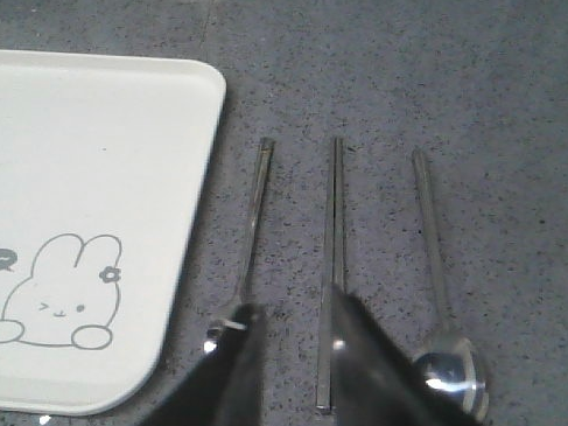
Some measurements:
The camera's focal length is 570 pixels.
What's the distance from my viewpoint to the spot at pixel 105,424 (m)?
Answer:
0.276
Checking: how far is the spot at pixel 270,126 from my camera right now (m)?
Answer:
0.404
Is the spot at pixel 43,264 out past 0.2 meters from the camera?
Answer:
yes
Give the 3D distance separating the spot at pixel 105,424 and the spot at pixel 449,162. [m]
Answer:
0.256
